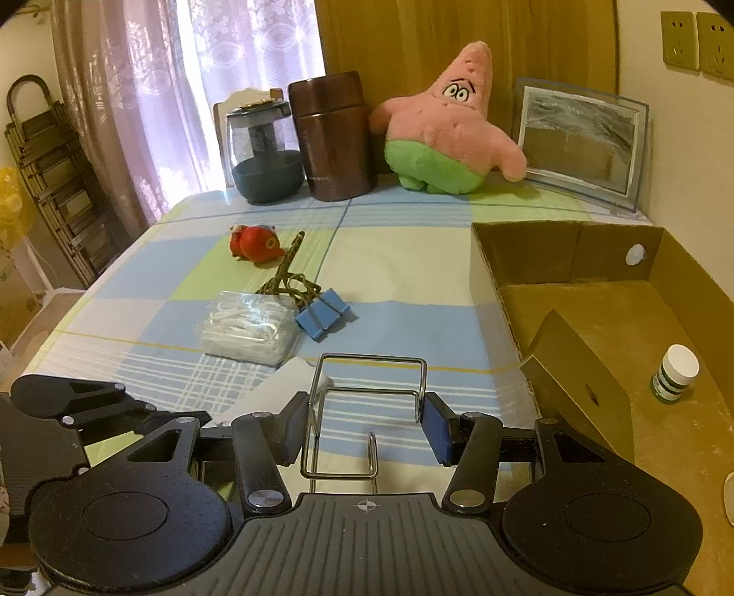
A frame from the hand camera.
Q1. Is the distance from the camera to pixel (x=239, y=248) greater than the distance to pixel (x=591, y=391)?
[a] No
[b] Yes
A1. [b]

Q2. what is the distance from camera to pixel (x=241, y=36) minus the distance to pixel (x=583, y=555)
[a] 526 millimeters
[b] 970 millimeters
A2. [b]

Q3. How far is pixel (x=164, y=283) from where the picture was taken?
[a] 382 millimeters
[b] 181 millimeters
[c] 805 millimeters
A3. [a]

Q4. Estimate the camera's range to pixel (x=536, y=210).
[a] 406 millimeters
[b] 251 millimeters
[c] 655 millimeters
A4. [a]

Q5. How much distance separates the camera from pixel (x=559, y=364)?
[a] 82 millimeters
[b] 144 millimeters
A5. [b]

